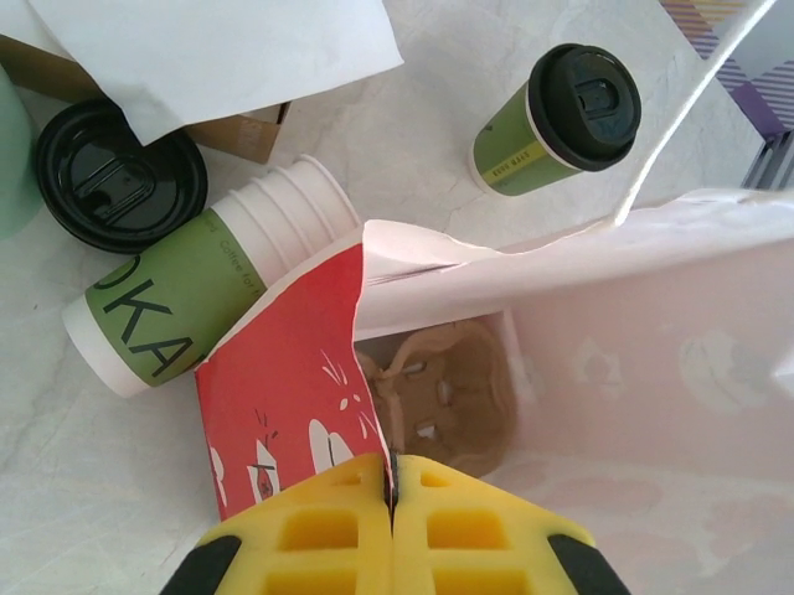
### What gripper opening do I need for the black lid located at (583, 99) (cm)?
Around 8.4 centimeters, I'd say.

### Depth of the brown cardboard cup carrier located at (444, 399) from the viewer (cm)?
It's 35.0 centimeters away.

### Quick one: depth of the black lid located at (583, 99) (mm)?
About 317 millimeters from the camera.

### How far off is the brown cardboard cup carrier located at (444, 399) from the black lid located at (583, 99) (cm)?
Straight line: 22.4 centimeters.

